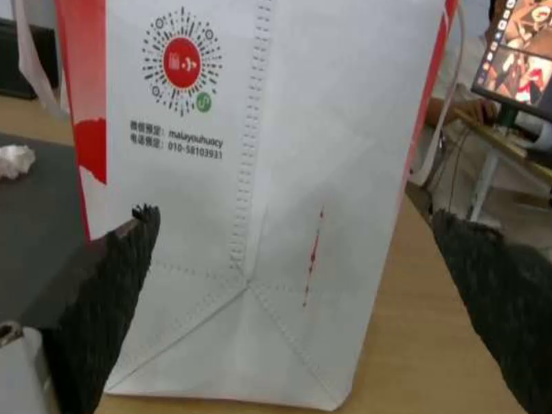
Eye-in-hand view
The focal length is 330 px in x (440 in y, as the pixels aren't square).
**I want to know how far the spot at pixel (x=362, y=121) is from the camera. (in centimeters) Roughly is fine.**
21

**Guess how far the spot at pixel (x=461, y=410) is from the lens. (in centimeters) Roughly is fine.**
31

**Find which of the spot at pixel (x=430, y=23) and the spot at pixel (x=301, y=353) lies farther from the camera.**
spot at pixel (x=301, y=353)

